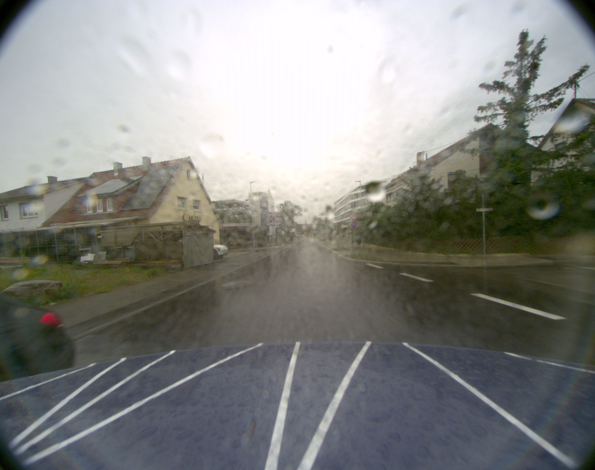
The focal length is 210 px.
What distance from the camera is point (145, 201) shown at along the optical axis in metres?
16.7

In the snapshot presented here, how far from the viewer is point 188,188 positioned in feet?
63.5

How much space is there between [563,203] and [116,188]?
1109 inches

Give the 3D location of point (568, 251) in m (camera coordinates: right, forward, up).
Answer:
(12.88, 9.96, -0.69)

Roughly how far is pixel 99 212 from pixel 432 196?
2507 cm

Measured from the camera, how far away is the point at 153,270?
945 cm

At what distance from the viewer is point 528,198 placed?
382 inches

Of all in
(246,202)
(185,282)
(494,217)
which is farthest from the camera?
(246,202)

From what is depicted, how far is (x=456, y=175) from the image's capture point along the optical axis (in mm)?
11277

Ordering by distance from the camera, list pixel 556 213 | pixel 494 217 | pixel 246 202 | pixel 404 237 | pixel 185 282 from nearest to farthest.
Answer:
pixel 185 282
pixel 556 213
pixel 494 217
pixel 404 237
pixel 246 202

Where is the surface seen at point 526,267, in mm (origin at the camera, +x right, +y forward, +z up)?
(10977, 10075, -1443)

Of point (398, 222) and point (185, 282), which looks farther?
point (398, 222)

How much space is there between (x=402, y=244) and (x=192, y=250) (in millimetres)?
13695

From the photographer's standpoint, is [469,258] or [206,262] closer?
[469,258]

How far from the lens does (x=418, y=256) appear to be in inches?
510

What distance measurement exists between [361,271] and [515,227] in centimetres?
786

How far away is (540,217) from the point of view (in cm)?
986

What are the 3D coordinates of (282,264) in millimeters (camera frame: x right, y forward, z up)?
(-1028, 13334, -1714)

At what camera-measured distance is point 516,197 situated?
36.9ft

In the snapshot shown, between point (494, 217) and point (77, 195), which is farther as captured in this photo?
point (77, 195)

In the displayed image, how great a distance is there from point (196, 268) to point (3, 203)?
80.8 feet

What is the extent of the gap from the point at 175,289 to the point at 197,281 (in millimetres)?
1280

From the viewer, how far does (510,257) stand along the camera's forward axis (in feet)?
33.1
